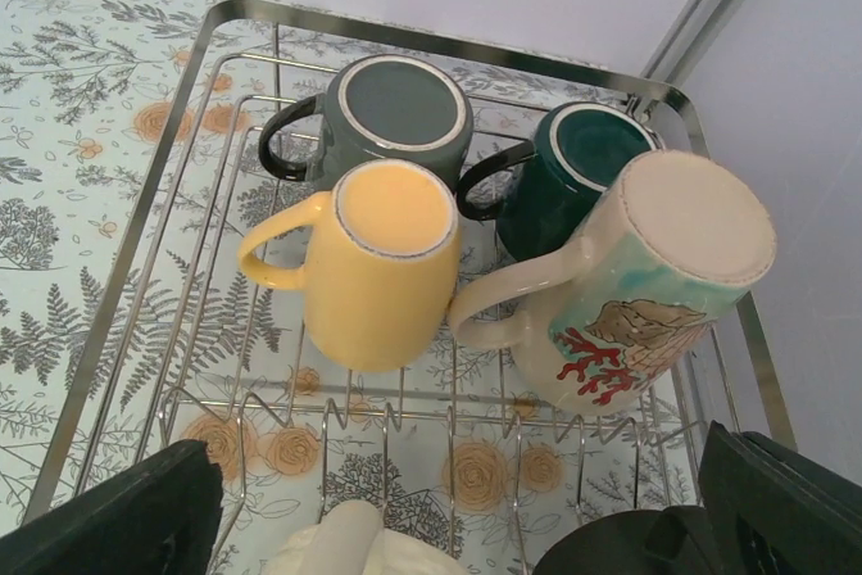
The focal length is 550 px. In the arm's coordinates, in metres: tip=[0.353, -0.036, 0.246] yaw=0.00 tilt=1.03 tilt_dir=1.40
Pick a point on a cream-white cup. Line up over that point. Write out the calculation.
Cream-white cup: pixel (358, 543)
Where the gripper would land: (384, 544)
Gap right in the picture ≈ -0.011 m
Gap up in the picture ≈ -0.003 m
Picture right, in the arm's axes = (cos(yaw), sin(yaw)) = (cos(0.00), sin(0.00)) = (1.000, 0.000)
Picture up, in the arm's axes = (-sin(yaw), cos(yaw)) = (0.000, 1.000)
Move = gap right × picture right + gap up × picture up = -0.011 × (1.000, 0.000) + (-0.003) × (0.000, 1.000) = (-0.011, -0.003) m
Target = tip + move = (0.353, -0.036) + (-0.011, -0.003) = (0.342, -0.039) m
Length of the move = √((-0.011)² + (-0.003)²) = 0.011 m
Lined up before moving (within 0.02 m)? 0.011 < 0.02, so yes
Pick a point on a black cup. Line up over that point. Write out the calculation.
Black cup: pixel (634, 543)
Where the gripper would land: (384, 544)
Gap right in the picture ≈ 0.103 m
Gap up in the picture ≈ 0.005 m
Picture right, in the arm's axes = (cos(yaw), sin(yaw)) = (cos(0.00), sin(0.00)) = (1.000, 0.000)
Picture up, in the arm's axes = (-sin(yaw), cos(yaw)) = (0.000, 1.000)
Move = gap right × picture right + gap up × picture up = 0.103 × (1.000, 0.000) + 0.005 × (0.000, 1.000) = (0.103, 0.005) m
Target = tip + move = (0.353, -0.036) + (0.103, 0.005) = (0.456, -0.031) m
Length of the move = √(0.103² + 0.005²) = 0.103 m
Lined up before moving (within 0.02 m)? 0.103 ≥ 0.02, so no
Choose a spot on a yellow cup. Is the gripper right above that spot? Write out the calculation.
Yellow cup: pixel (380, 261)
Where the gripper would land: (384, 544)
Gap right in the picture ≈ -0.013 m
Gap up in the picture ≈ 0.107 m
Picture right, in the arm's axes = (cos(yaw), sin(yaw)) = (cos(0.00), sin(0.00)) = (1.000, 0.000)
Picture up, in the arm's axes = (-sin(yaw), cos(yaw)) = (0.000, 1.000)
Move = gap right × picture right + gap up × picture up = -0.013 × (1.000, 0.000) + 0.107 × (0.000, 1.000) = (-0.013, 0.107) m
Target = tip + move = (0.353, -0.036) + (-0.013, 0.107) = (0.340, 0.071) m
Length of the move = √((-0.013)² + 0.107²) = 0.108 m
Lined up (within 0.02 m)? 0.108 ≥ 0.02, so no
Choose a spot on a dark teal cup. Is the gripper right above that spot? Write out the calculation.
Dark teal cup: pixel (570, 177)
Where the gripper would land: (384, 544)
Gap right in the picture ≈ 0.087 m
Gap up in the picture ≈ 0.188 m
Picture right, in the arm's axes = (cos(yaw), sin(yaw)) = (cos(0.00), sin(0.00)) = (1.000, 0.000)
Picture up, in the arm's axes = (-sin(yaw), cos(yaw)) = (0.000, 1.000)
Move = gap right × picture right + gap up × picture up = 0.087 × (1.000, 0.000) + 0.188 × (0.000, 1.000) = (0.087, 0.188) m
Target = tip + move = (0.353, -0.036) + (0.087, 0.188) = (0.440, 0.152) m
Length of the move = √(0.087² + 0.188²) = 0.207 m
Lined up (within 0.02 m)? 0.207 ≥ 0.02, so no
